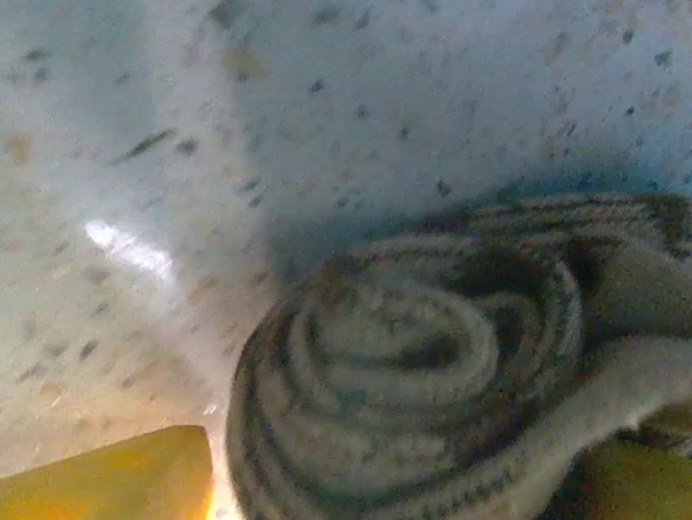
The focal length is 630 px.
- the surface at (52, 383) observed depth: 8 cm.
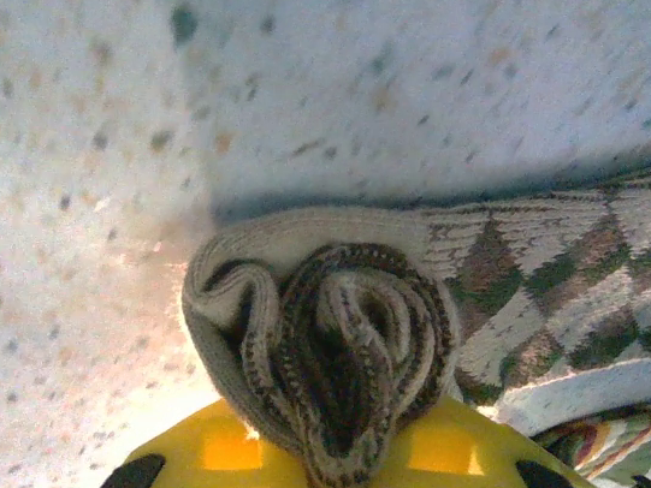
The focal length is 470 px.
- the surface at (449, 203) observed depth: 9 cm.
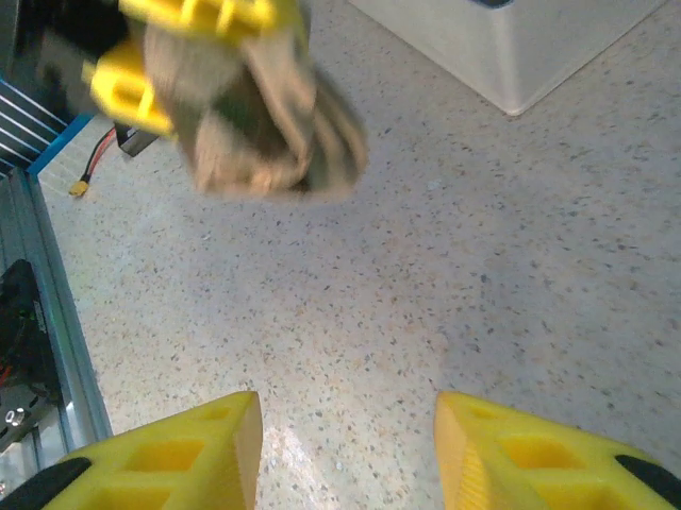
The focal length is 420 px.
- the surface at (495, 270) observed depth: 23 cm.
